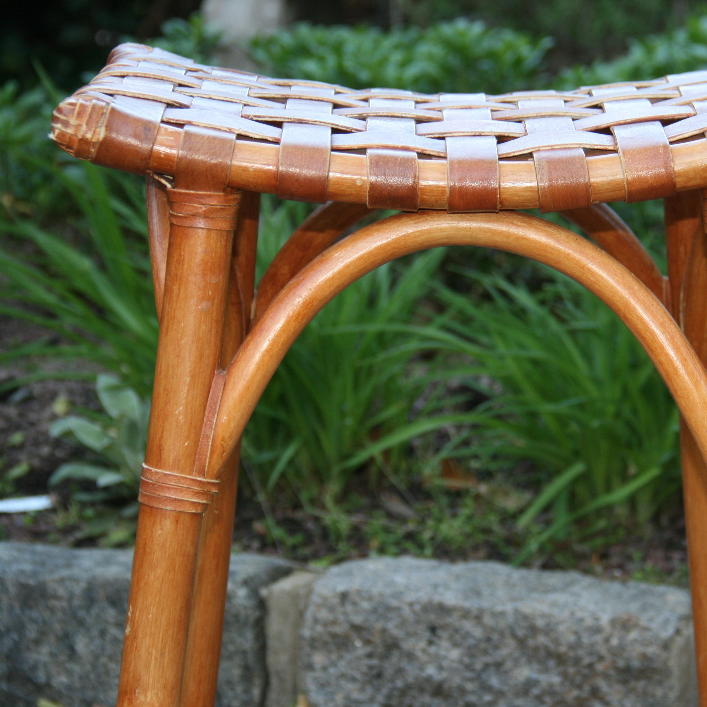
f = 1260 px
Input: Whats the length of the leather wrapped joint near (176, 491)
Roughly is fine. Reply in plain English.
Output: around 4 centimetres
